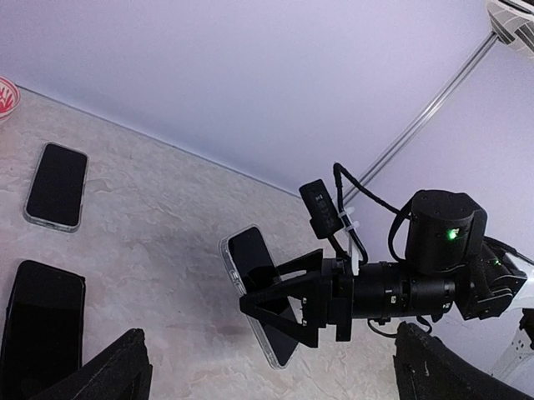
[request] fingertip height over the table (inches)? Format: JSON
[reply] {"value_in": 8.5}
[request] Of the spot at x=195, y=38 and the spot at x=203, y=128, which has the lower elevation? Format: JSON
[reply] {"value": "spot at x=203, y=128"}
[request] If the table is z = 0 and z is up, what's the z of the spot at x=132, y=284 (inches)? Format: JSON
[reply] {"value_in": 0.0}
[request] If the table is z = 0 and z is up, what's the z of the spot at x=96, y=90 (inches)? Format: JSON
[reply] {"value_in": 1.4}
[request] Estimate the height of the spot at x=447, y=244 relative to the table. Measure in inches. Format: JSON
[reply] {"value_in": 10.6}
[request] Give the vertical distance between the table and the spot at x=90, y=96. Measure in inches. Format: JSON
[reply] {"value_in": 0.7}
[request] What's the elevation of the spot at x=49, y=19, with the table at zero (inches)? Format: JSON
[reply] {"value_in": 5.1}
